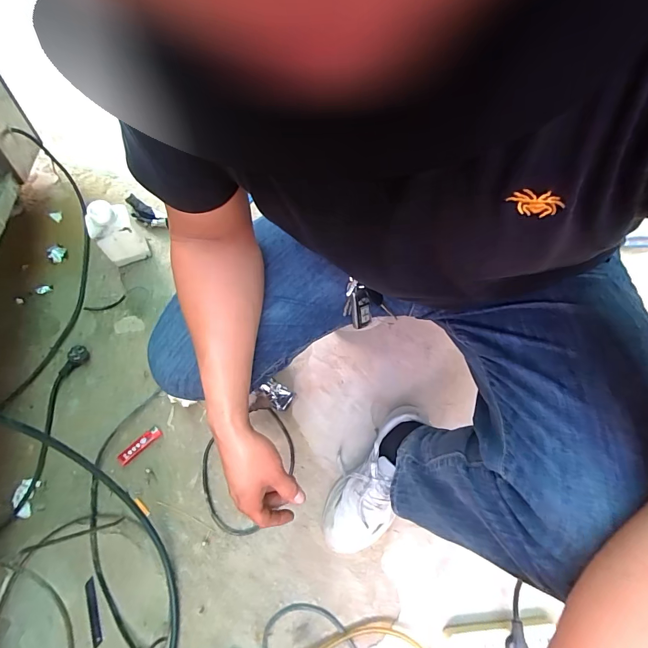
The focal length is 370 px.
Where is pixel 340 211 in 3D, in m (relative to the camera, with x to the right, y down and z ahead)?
(0.014, -0.096, 0.320)

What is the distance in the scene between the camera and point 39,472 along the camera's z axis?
2.185ft

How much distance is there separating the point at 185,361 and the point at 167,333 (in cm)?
4.6

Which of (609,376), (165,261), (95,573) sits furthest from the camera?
(165,261)

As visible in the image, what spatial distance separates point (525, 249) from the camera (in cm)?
22.9

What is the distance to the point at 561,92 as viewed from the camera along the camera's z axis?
14.7 centimetres

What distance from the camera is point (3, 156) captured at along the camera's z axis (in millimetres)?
703

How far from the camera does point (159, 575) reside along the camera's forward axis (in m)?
0.623

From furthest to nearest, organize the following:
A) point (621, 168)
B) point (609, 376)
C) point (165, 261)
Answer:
1. point (165, 261)
2. point (609, 376)
3. point (621, 168)

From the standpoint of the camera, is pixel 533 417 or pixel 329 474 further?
pixel 329 474

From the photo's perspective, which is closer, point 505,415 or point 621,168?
point 621,168

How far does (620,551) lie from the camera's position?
21.2 centimetres

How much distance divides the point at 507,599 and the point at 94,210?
1000 millimetres

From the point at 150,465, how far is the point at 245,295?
43.4 cm

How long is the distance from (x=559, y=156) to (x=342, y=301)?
1.174 ft

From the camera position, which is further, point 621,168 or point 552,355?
point 552,355

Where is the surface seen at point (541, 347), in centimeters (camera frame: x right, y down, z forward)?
(19.8, 2.1, 34.1)

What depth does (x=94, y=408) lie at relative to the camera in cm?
71.0

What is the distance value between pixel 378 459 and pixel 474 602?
0.300 m

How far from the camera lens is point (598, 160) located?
0.154m

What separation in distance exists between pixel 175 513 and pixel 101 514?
0.397 feet

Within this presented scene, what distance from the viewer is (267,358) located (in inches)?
20.19

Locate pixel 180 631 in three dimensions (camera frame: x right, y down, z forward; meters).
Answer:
(-0.230, 0.493, 0.600)
